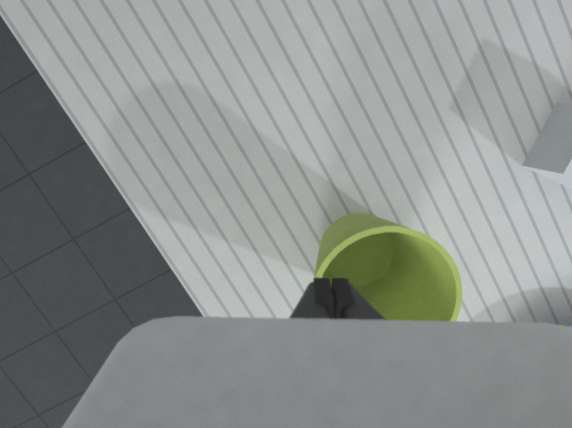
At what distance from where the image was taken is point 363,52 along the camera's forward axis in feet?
0.89

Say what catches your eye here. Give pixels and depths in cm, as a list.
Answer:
- cup (391, 268): 29.2 cm

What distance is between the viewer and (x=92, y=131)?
279mm

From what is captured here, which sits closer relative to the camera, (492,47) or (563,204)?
(492,47)

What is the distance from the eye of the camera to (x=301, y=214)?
292mm

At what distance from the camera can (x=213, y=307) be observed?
0.30 meters

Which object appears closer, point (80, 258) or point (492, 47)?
point (492, 47)

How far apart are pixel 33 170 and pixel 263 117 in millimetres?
150

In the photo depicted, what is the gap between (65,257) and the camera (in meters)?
0.30

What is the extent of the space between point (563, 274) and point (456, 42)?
176 mm

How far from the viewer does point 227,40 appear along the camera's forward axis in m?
0.27

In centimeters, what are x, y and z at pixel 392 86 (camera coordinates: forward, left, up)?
(27.5, -6.7, 8.0)

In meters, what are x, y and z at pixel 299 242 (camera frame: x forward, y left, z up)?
(0.296, -0.009, -0.019)

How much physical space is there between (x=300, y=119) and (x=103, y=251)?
15.6cm

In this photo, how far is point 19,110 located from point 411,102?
242 mm

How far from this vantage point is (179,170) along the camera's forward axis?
11.20 inches

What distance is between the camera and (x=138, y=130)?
27.9 centimetres
